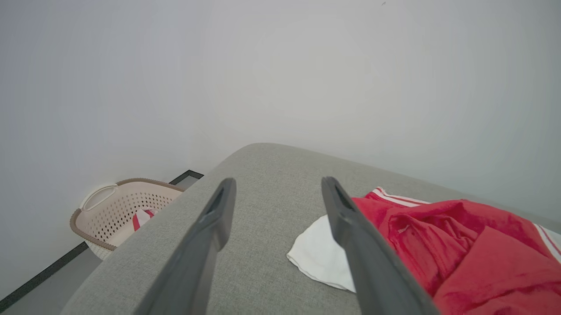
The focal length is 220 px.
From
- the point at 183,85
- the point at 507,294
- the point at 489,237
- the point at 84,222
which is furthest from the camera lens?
the point at 183,85

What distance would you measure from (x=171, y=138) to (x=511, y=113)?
40.82 inches

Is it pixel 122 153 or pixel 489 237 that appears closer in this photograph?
pixel 489 237

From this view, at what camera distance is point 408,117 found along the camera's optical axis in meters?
0.566

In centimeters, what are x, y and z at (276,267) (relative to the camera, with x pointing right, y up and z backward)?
(-0.3, -13.5, -25.1)

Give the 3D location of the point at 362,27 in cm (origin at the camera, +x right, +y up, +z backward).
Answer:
(20.4, 30.5, -51.9)

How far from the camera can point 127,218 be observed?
2.239 ft

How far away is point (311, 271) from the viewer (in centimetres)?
24.6

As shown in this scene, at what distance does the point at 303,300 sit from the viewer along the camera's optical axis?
0.221m

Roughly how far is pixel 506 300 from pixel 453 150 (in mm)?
483

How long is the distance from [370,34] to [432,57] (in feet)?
0.511

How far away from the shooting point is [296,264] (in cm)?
25.3

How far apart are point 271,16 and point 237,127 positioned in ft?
1.179

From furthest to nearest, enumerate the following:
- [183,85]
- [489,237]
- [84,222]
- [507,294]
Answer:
[183,85] → [84,222] → [489,237] → [507,294]

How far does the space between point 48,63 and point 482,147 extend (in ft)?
3.466

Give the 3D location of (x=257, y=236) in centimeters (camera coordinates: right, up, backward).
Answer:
(-2.9, -11.3, -28.7)

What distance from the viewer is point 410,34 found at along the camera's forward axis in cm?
49.4

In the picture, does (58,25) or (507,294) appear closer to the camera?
(507,294)

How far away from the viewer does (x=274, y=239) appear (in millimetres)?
285

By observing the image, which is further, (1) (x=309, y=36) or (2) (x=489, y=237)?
(1) (x=309, y=36)

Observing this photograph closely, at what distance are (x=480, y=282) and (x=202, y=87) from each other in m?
0.798

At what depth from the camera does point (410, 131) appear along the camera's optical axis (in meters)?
0.579

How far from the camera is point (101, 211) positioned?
613mm
